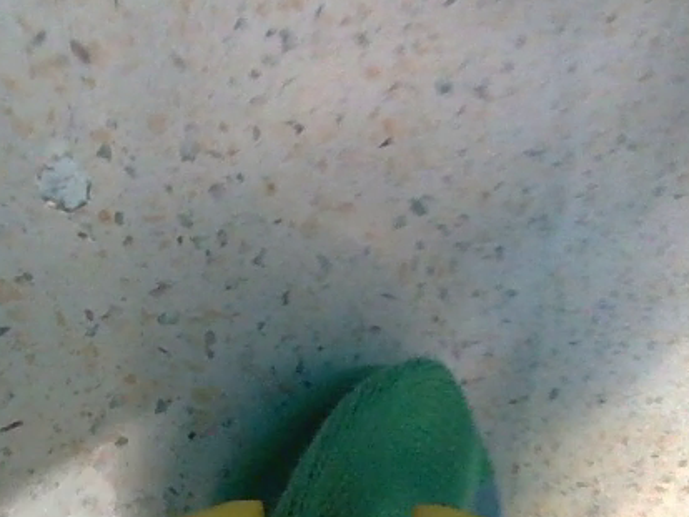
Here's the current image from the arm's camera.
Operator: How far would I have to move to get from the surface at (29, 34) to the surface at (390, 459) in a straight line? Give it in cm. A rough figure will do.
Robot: 9 cm.
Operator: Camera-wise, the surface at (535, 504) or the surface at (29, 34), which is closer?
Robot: The surface at (29, 34).
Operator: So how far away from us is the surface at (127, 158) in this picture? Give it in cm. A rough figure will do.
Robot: 10 cm.
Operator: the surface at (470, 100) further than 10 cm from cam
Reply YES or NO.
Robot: YES.
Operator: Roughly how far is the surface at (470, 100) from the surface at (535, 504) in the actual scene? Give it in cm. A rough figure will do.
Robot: 11 cm.
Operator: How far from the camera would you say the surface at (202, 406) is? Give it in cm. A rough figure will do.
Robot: 12 cm.
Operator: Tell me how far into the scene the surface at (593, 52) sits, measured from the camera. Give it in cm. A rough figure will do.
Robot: 17 cm.
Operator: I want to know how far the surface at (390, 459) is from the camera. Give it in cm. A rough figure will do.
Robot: 12 cm.
